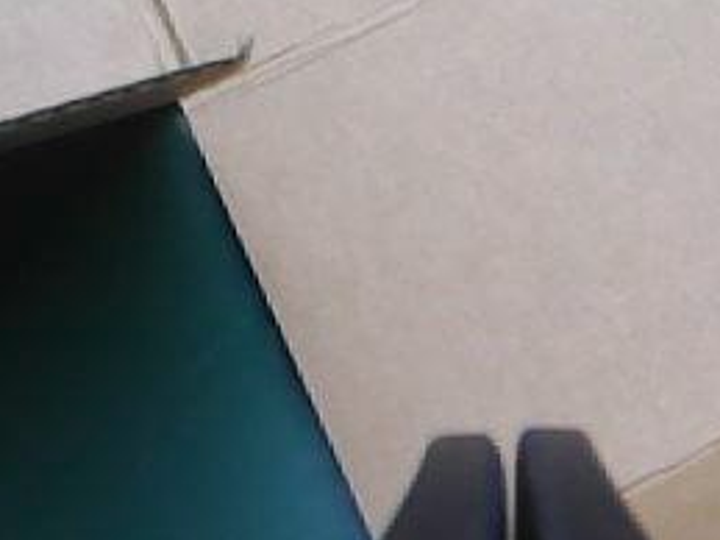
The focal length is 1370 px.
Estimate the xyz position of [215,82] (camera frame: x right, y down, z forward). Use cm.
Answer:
(-2.6, -3.4, 25.0)

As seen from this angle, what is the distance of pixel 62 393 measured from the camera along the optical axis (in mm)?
235

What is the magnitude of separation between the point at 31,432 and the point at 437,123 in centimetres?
8.5

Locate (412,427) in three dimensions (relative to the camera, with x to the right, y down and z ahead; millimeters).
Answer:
(9, 26, 227)

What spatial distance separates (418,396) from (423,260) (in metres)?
0.024

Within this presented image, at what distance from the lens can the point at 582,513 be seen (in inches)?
3.92

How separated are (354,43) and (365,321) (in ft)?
0.172

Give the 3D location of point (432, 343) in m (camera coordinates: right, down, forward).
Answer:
(0.012, 0.012, 0.232)

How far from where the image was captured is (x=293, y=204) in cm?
24.1

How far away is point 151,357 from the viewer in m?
0.236

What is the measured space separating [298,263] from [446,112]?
0.123 ft

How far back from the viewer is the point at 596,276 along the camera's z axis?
23.2 cm

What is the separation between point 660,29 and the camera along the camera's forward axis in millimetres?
245

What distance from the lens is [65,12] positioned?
0.250 meters

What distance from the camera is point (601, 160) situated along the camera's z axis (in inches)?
9.38

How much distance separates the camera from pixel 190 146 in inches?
9.74

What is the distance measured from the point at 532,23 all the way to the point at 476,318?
0.057 meters

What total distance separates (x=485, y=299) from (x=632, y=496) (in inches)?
1.61
